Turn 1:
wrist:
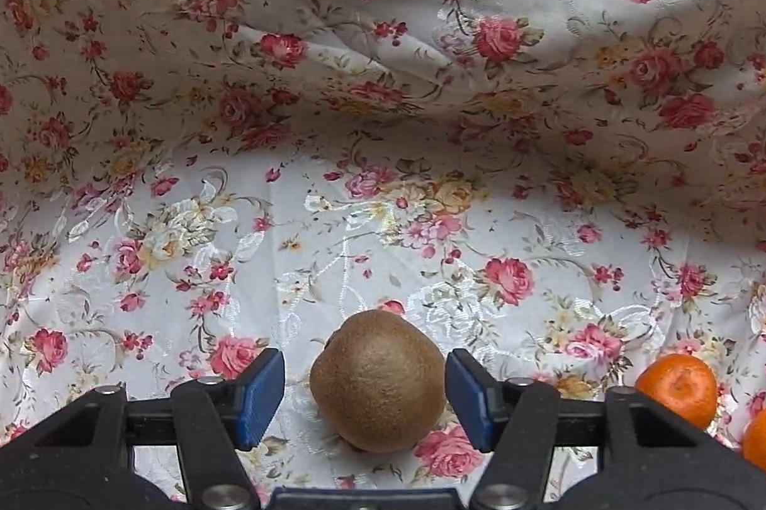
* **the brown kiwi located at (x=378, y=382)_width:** 5.3 cm
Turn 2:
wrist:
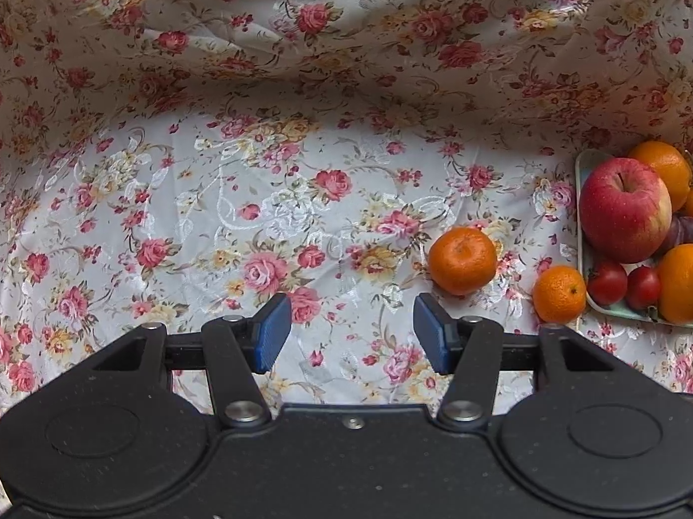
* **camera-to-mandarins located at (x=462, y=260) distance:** 21.3 cm
